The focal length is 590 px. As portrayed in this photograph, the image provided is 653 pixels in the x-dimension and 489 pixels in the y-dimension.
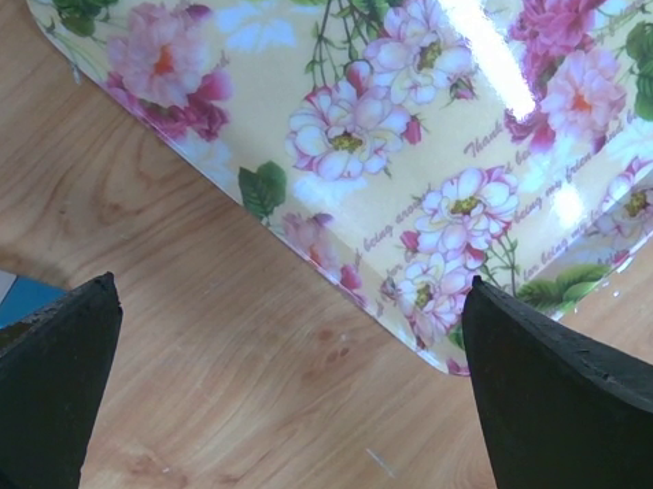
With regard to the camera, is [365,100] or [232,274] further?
[232,274]

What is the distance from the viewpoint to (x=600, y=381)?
3.50 inches

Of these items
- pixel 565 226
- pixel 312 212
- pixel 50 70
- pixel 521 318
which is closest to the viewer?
pixel 521 318

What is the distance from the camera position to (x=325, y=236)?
20.7 centimetres

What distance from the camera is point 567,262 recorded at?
9.20 inches

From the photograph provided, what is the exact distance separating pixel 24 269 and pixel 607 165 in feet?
0.69

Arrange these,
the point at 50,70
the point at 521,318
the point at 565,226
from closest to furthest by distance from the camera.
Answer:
the point at 521,318 < the point at 50,70 < the point at 565,226

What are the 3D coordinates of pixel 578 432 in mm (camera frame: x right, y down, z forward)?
(38, 28, 92)

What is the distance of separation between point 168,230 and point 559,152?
14.1 centimetres

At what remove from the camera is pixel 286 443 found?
250 millimetres

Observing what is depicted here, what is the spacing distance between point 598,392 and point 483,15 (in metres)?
0.14

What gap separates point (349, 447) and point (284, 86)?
0.510 ft

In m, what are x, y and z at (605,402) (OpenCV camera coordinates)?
(0.038, 0.022, 0.084)

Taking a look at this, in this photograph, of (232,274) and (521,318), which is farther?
(232,274)

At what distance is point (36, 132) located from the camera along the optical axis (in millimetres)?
180

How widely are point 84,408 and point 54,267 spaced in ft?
0.30

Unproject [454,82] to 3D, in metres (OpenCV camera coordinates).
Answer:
(0.042, -0.054, 0.196)

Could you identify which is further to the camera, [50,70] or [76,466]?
[50,70]

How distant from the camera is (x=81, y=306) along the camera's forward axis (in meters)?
0.12

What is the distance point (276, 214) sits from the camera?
19.2cm

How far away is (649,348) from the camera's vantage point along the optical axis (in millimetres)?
268

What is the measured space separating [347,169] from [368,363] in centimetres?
8.4

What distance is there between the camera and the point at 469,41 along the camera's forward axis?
191 millimetres
